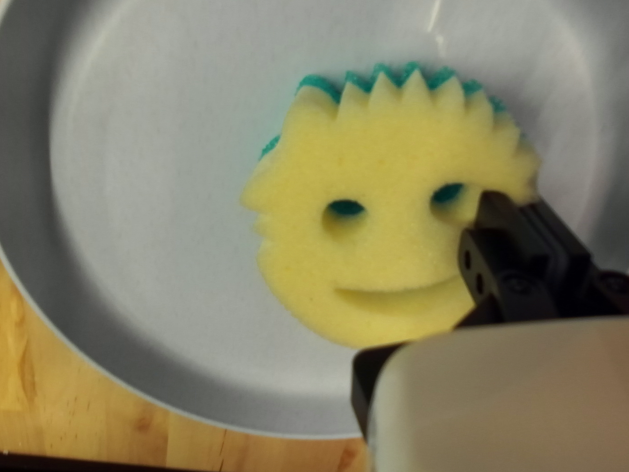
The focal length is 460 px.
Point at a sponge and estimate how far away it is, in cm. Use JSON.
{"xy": [384, 157], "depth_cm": 14.3}
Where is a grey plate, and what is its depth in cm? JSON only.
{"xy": [133, 91], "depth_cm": 16.6}
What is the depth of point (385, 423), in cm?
6.9
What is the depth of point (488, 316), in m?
0.108
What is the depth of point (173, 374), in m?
0.230
